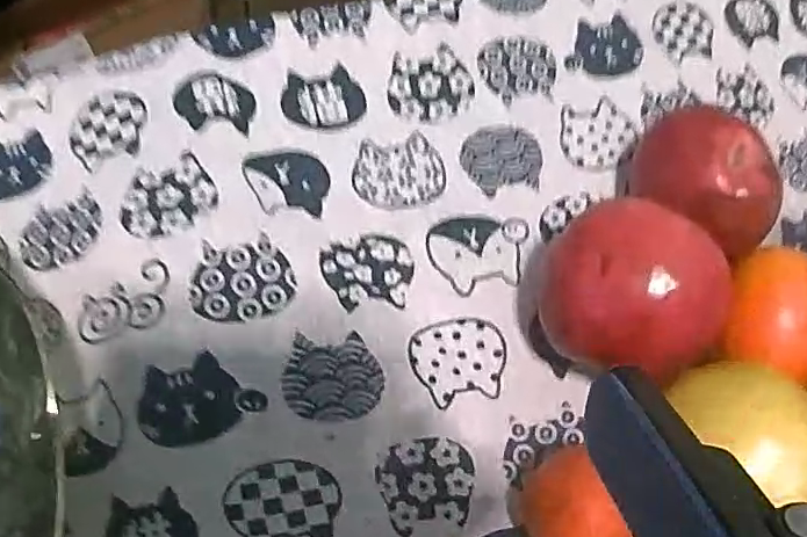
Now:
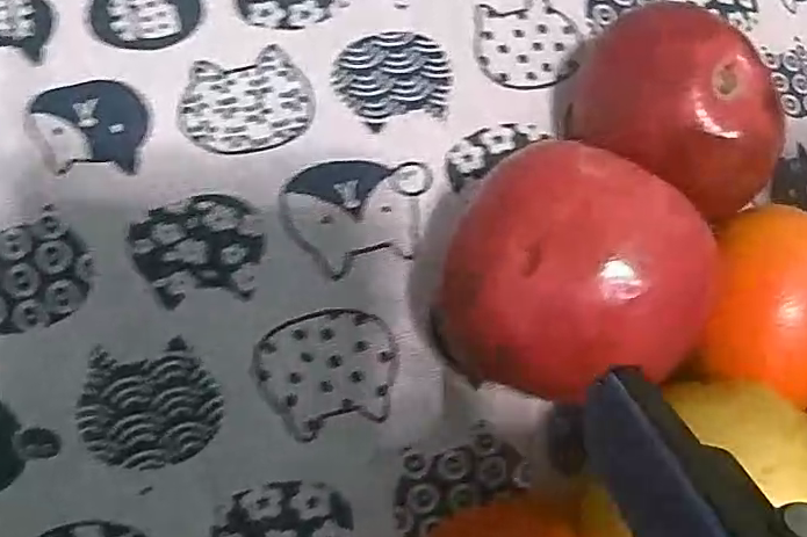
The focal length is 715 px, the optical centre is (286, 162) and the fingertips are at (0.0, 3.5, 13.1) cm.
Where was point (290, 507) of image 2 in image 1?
[430, 456]
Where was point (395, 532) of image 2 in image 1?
[504, 479]
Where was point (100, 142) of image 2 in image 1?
[294, 193]
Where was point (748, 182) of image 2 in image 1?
[754, 229]
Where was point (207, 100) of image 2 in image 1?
[370, 169]
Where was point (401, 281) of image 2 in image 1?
[509, 300]
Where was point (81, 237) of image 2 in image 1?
[287, 257]
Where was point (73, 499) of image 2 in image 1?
[275, 443]
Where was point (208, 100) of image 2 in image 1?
[371, 169]
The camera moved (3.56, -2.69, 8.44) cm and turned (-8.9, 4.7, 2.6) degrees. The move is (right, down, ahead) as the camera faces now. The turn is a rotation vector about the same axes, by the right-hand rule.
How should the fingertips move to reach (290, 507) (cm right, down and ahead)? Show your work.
Match in image 1: (430, 456)
Lens distortion: noticeable, but triangulation still works here
Corrected for the turn = (430, 456) rotated by (8.9, -4.7, -2.6) degrees = (374, 325)
Parallax in y = 325 - 507 = -182 px
Pixels from centre = 325 - 162 = 163 px
Depth = (focal length × move down - pixels from centre × move ahead) / parallax = (715 × (-2.69) - 163 × 8.44) / (-182) = (-1923.35 - 1375.72) / (-182) = -3299.07 / (-182) = 18.1 cm
Right of the camera ≈ 0.1 cm
Down from the camera ≈ 9.6 cm
Offset = (right, down, depth) - fingertips = (0.1, 9.6, 18.1) - (0.0, 3.5, 13.1) = (0.1, 6.1, 5.0) cm
Would the fingertips close on that exact spot? no
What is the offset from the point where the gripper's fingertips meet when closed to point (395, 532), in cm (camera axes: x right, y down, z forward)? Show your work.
Match in image 1: (504, 479)
Lens distortion: noticeable, but triangulation still works here
Corrected for the turn = (504, 479) rotated by (8.9, -4.7, -2.6) degrees = (442, 341)
Parallax in y = 341 - 532 = -191 px
Pixels from centre = 341 - 162 = 179 px
Depth = (focal length × move down - pixels from centre × move ahead) / parallax = (715 × (-2.69) - 179 × 8.44) / (-191) = (-1923.35 - 1510.76) / (-191) = -3434.11 / (-191) = 18.0 cm
Right of the camera ≈ 3.1 cm
Down from the camera ≈ 10.5 cm
Offset = (right, down, depth) - fingertips = (3.1, 10.5, 18.0) - (0.0, 3.5, 13.1) = (3.1, 7.0, 4.9) cm
Would the fingertips close on that exact spot? no
